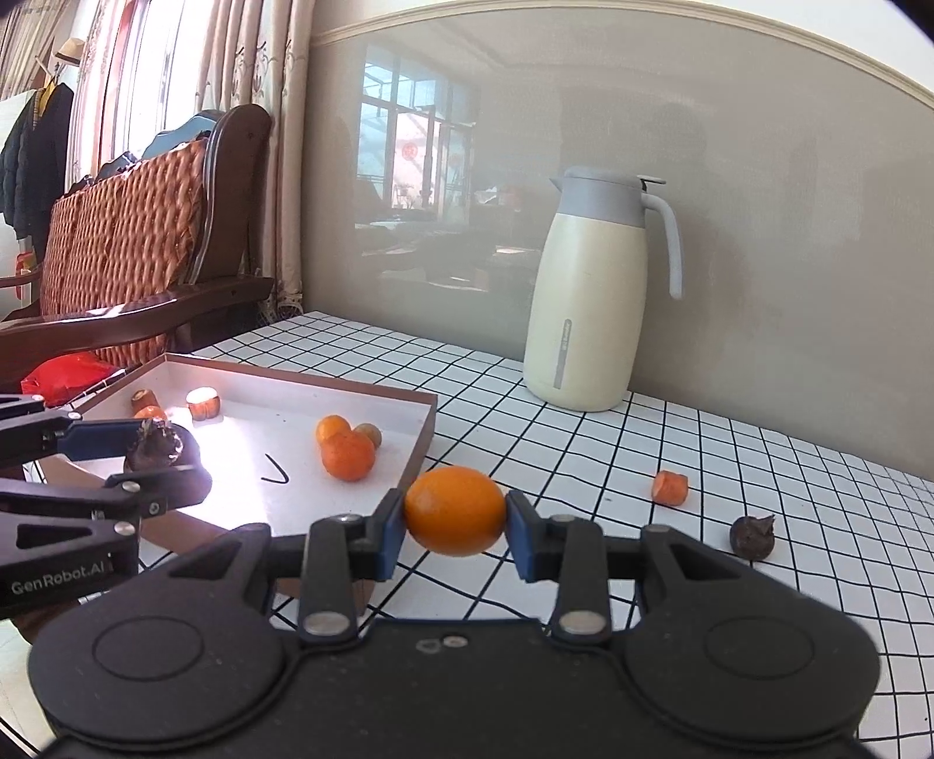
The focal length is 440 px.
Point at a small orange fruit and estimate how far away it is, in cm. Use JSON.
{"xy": [455, 509], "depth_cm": 12.7}
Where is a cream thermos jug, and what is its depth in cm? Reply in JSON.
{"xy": [588, 301], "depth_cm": 43.8}
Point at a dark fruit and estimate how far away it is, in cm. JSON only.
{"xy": [750, 536], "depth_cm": 27.2}
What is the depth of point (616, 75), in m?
0.437
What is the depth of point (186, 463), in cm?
16.4
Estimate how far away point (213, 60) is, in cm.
61.9
